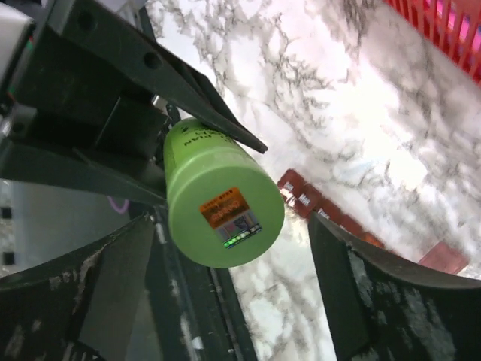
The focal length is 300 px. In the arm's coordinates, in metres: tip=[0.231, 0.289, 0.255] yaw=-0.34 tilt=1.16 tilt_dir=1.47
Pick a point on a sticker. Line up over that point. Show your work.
Sticker: at (228, 213)
Spot straight below the gripper: (230, 221)
Offset right in the picture ~ 0.012 m
Offset up in the picture ~ 0.001 m
Picture right, in the arm's axes = (cos(yaw), sin(yaw)) = (cos(-0.34), sin(-0.34)) = (0.943, -0.333)
Picture up, in the arm's axes = (-sin(yaw), cos(yaw)) = (0.333, 0.943)
Move = offset right * picture right + offset up * picture up = 0.012 * (0.943, -0.333) + 0.001 * (0.333, 0.943) = (0.012, -0.003) m
New position = tip + move = (0.231, 0.289) + (0.012, -0.003) = (0.243, 0.286) m
Length of the move = sqrt(0.012**2 + (-0.003)**2) = 0.012 m
Lined up before moving (within 0.02 m)? 0.012 < 0.02, so yes
